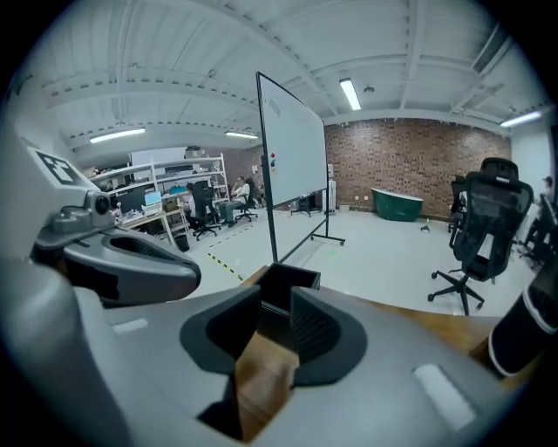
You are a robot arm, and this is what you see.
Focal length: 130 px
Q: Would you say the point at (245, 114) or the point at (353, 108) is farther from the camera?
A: point at (245, 114)
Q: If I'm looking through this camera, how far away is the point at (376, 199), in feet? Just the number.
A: 8.8
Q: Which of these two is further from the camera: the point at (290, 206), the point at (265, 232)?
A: point at (290, 206)
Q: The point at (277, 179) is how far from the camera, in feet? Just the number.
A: 2.7
